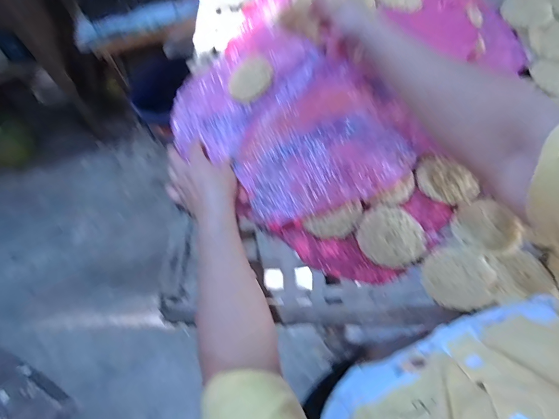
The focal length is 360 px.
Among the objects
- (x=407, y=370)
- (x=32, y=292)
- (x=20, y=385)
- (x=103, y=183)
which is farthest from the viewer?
(x=103, y=183)

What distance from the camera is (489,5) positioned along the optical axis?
61.6cm

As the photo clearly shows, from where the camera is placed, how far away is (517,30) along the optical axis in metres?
0.592

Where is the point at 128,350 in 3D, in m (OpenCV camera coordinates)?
(-0.568, 0.528, 1.364)

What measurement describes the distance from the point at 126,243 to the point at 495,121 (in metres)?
1.473

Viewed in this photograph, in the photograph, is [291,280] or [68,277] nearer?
[291,280]

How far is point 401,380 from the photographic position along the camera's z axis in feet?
1.040

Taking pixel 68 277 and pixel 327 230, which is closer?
pixel 327 230

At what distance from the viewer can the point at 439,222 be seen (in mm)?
461

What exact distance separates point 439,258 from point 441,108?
183 mm

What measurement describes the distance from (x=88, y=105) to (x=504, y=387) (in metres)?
1.792

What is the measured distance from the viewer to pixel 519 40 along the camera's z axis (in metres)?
0.580

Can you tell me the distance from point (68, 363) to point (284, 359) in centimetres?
109.6

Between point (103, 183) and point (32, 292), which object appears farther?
point (103, 183)

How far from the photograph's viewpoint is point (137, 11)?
1.363 m

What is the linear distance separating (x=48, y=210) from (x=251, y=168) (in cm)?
146.3

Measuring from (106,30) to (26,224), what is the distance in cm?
89.7

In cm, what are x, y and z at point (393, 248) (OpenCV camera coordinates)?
(13.9, 4.7, 44.3)

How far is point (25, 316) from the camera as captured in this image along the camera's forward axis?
4.583 ft

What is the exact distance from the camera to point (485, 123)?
31.6 centimetres

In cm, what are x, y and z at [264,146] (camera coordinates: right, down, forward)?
(-2.1, -8.9, 51.3)

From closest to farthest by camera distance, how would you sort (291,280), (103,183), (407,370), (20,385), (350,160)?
(407,370)
(291,280)
(350,160)
(20,385)
(103,183)

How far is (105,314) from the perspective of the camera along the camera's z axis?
55.05 inches
